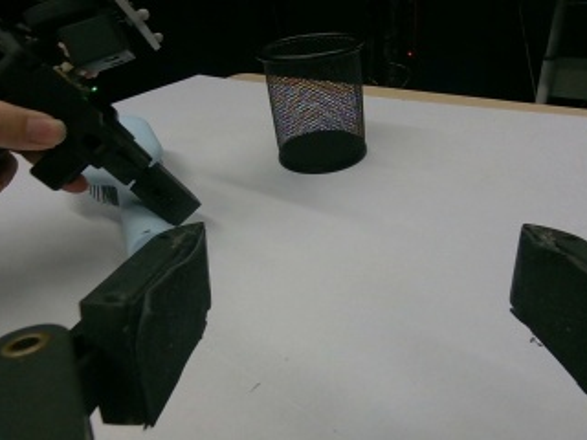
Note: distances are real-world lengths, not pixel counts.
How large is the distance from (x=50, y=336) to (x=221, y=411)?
5.10 inches

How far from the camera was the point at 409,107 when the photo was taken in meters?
0.448

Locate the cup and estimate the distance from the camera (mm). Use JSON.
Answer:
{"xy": [318, 101], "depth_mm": 310}

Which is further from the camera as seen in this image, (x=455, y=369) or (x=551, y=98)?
(x=551, y=98)

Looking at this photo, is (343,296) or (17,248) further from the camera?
(17,248)

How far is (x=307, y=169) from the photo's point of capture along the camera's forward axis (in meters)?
0.344

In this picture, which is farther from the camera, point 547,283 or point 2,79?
point 2,79

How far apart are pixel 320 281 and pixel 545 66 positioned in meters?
1.576

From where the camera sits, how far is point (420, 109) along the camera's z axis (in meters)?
0.436

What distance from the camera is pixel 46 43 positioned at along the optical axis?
226 mm

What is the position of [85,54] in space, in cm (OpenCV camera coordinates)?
(-11.3, -9.1, 22.5)

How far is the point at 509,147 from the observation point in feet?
1.100

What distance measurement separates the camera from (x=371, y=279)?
0.746 ft

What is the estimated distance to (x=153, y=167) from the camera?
256 millimetres

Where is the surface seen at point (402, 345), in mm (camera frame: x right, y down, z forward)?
(53, 60, 188)

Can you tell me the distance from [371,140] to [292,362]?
257mm

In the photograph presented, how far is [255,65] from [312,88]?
133.1 centimetres

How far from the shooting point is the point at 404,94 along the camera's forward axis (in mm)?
552
